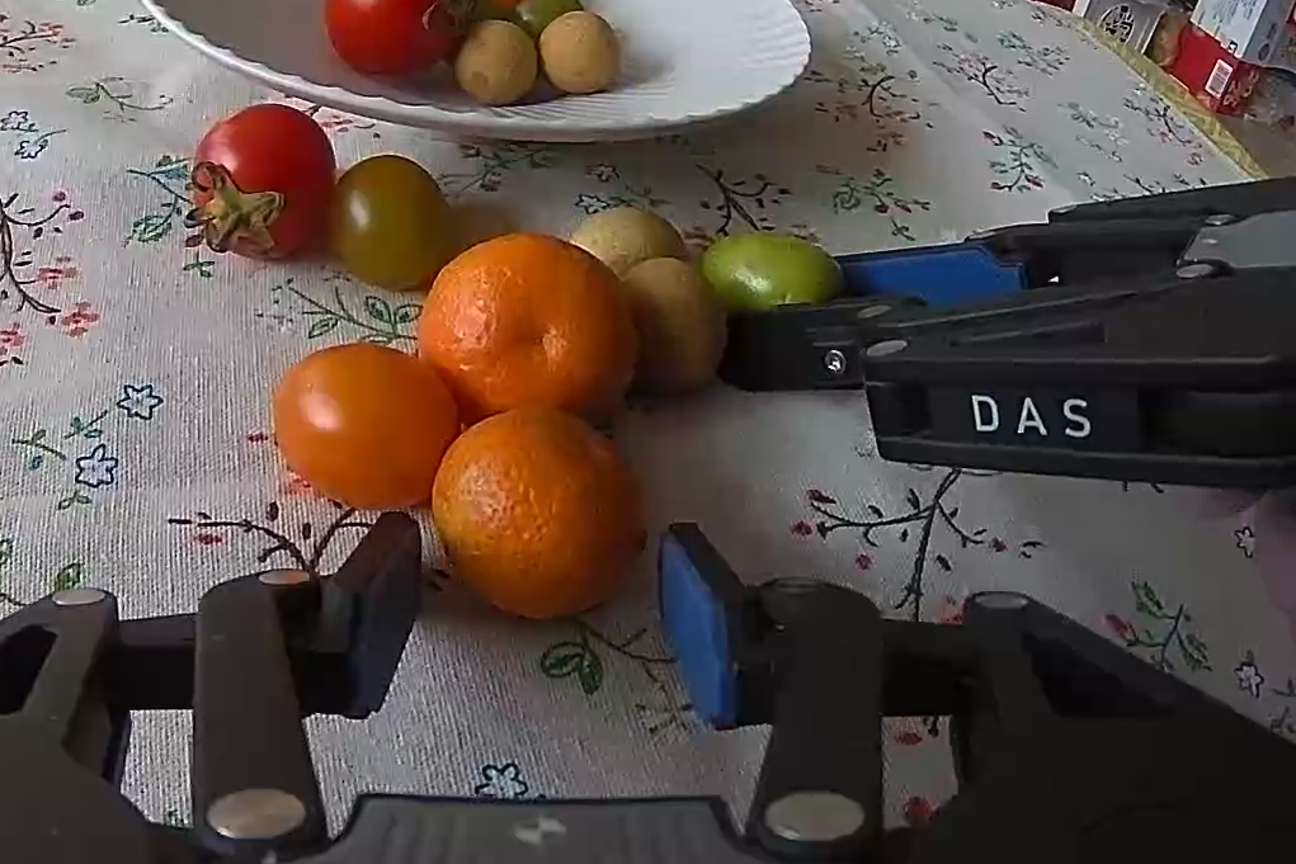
- Want the orange tomato @ (363, 425) farther from the image centre? Push it from which side, left or right?
(A) left
(B) right
- B
- If you cut the photo vertically between the green fruit @ (768, 273) and the dark tomato @ (387, 215), would the dark tomato @ (387, 215) be on the left-hand piece?
(A) yes
(B) no
- A
- If objects in the photo were listed from top to bottom, which of the orange tomato @ (363, 425) or the green fruit @ (768, 273) would come earlier?
(A) the orange tomato
(B) the green fruit
- B
- Approaching the red tomato @ (263, 178) to sweep it apart from the green fruit @ (768, 273): come at it from the right or left, in camera terms?
(A) right
(B) left
- A
- If you ran np.flipud on the photo, which side would the red tomato @ (263, 178) appear on, left or right?
(A) left
(B) right
- A
